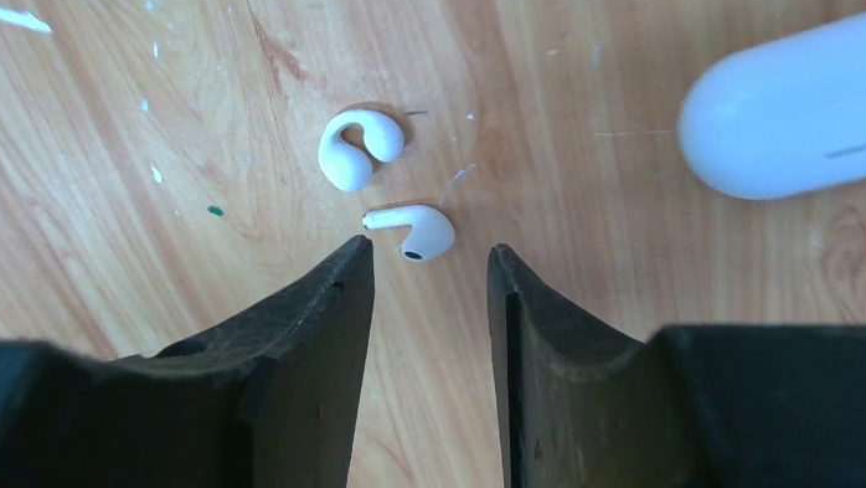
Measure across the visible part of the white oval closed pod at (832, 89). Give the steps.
True size ≈ 3.8 cm
Opposite edges: (817, 28), (855, 181)
Size in the image = √((855 - 817)² + (181 - 28)²) = 158 px
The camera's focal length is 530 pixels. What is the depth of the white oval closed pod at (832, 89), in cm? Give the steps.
Distance from the camera = focal length · true size / size in the image = 530 · 3.8 / 158 = 12.7 cm
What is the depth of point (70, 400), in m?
0.037
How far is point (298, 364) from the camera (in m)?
0.078
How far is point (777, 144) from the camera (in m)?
0.127
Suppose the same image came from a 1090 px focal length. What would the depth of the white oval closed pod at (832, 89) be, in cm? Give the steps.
Distance from the camera = focal length · true size / size in the image = 1090 · 3.8 / 158 = 26.2 cm
